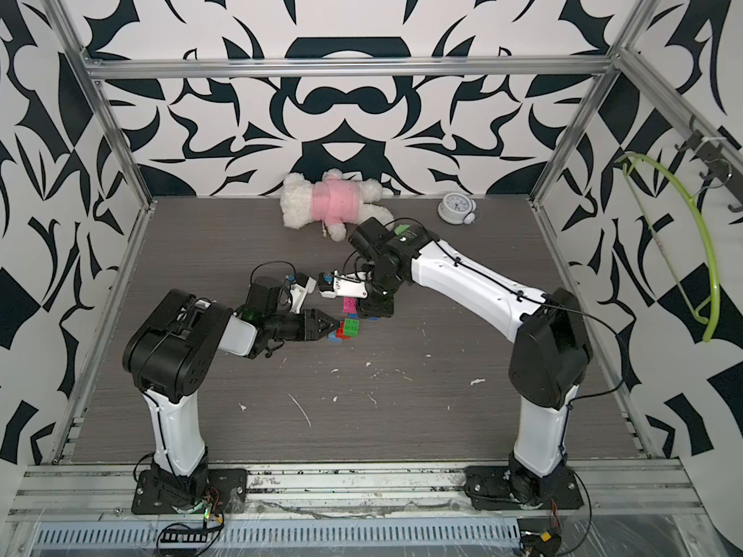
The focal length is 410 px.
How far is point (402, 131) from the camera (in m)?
1.112
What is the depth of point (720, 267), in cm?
67.7
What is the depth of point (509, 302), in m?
0.521
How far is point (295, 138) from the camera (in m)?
1.123
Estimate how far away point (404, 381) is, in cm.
89.1
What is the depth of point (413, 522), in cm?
72.7
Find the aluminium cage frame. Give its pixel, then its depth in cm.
(646, 515), 73.5 cm
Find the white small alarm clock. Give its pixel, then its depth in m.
(458, 208), 1.160 m
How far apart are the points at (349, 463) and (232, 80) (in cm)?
87.9
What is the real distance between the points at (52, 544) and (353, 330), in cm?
65.0
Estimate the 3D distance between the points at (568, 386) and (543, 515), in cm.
38.5
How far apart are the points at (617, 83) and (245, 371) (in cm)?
107.1
